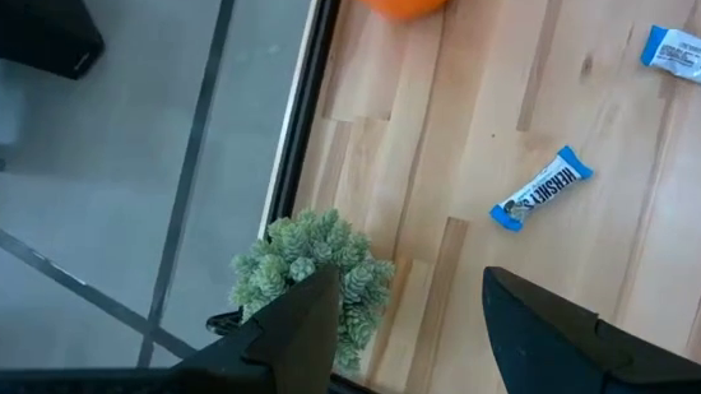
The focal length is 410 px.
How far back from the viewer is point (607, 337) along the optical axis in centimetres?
6.5

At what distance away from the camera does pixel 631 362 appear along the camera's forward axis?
57 millimetres

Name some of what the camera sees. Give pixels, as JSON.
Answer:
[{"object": "potted plant", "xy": [310, 270]}]

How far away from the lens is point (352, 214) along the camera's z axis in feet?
1.528

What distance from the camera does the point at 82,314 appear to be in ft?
6.725

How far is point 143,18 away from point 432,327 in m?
2.106

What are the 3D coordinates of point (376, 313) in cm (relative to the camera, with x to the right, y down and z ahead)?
(2.4, 10.5, 36.9)

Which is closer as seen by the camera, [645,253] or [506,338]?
[506,338]

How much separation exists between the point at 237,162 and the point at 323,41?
1236mm

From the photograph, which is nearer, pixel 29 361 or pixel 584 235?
pixel 584 235

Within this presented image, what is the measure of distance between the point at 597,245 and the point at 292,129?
1.123 feet

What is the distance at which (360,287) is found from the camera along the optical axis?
0.337m

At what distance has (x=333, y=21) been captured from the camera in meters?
0.492

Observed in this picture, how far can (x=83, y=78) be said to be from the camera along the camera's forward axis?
2.155m

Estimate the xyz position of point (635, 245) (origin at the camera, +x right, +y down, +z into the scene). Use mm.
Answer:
(246, 42, 339)

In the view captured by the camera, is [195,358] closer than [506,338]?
Yes

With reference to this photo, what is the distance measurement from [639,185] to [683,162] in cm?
3.7

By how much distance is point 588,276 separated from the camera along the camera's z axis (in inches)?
13.93
